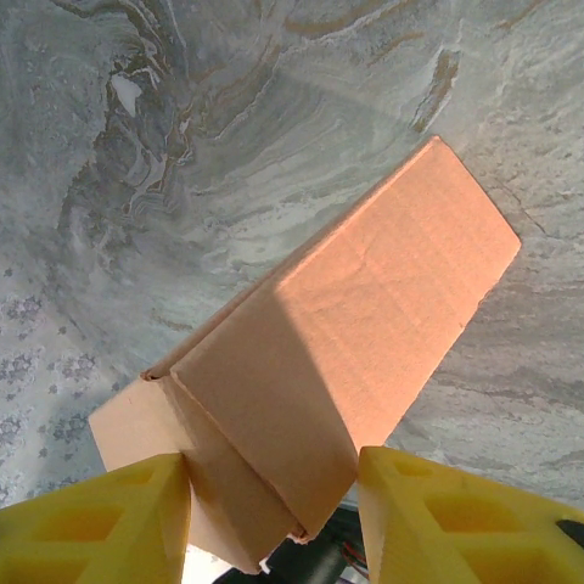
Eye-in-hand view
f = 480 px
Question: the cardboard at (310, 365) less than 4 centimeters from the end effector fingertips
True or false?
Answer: true

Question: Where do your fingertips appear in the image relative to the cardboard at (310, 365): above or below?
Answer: below

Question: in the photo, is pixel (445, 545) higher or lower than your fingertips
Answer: lower

